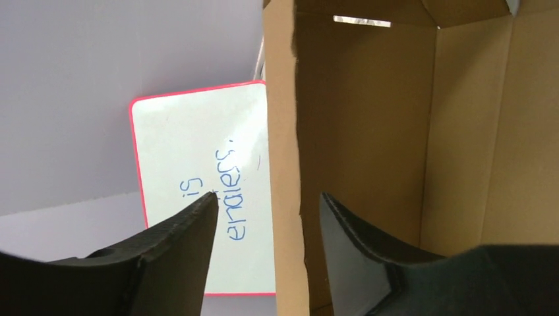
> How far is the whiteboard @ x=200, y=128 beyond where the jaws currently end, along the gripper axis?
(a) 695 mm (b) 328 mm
(b)
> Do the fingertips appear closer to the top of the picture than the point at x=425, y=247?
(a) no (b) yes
(b)
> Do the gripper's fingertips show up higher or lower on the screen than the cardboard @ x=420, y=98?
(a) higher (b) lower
(b)
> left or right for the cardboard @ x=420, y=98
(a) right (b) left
(a)
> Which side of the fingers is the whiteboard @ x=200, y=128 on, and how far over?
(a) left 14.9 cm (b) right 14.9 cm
(a)
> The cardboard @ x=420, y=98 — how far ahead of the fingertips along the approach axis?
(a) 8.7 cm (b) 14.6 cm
(b)
